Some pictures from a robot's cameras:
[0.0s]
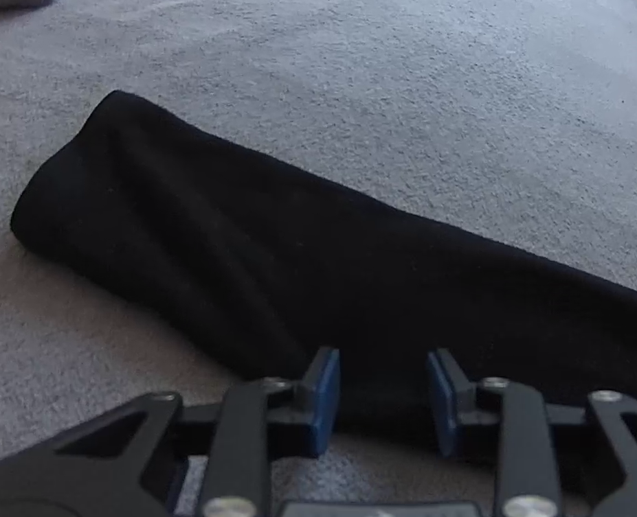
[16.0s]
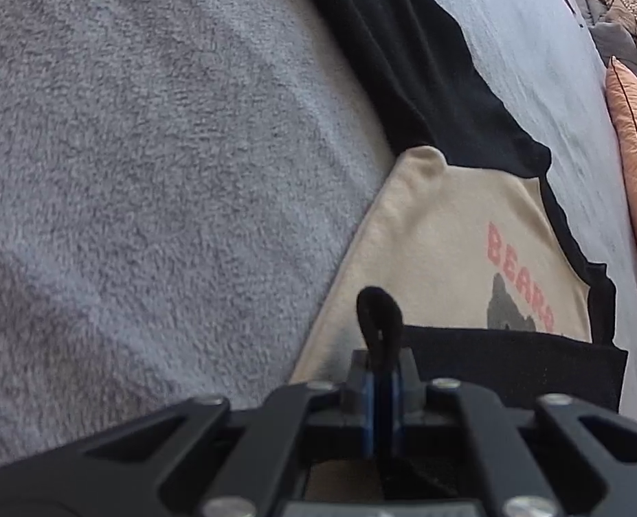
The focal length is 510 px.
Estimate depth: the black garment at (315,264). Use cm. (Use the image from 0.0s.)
18.4
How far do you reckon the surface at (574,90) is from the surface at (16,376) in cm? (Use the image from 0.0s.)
42.8
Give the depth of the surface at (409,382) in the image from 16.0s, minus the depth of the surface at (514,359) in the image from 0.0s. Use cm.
-5.5
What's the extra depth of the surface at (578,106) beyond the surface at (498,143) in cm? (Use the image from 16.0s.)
33.8
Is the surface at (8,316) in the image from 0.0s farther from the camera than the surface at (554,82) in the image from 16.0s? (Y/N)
N
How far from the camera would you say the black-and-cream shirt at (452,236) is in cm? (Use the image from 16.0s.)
26.4
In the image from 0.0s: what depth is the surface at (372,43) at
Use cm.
32.6
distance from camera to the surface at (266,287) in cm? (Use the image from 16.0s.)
16.8
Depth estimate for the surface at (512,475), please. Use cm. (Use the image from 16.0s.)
6.5
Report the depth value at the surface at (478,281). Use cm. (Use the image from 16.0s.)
27.7
